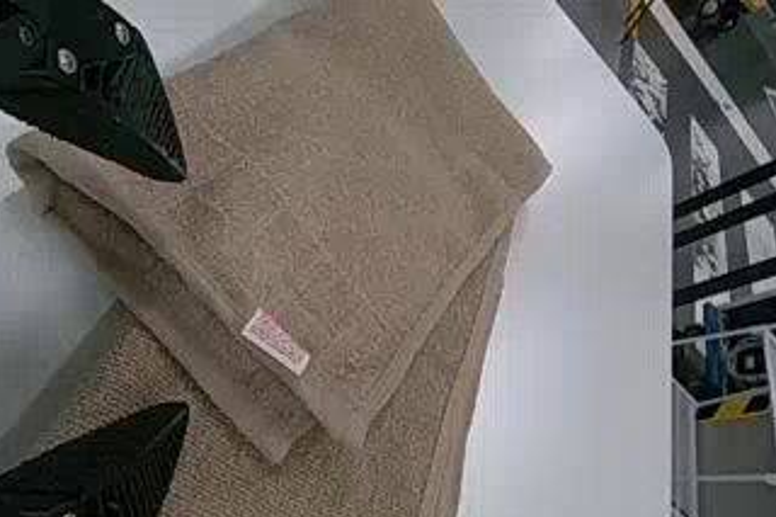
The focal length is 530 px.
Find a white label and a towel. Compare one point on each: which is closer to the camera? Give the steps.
White label: pixel (263, 331), depth ~ 20.8 cm
Towel: pixel (289, 260), depth ~ 23.3 cm
Depths: 20.8 < 23.3
Closer: white label
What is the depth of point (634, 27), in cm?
361.2
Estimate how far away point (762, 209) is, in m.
1.952
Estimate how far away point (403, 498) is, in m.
0.233
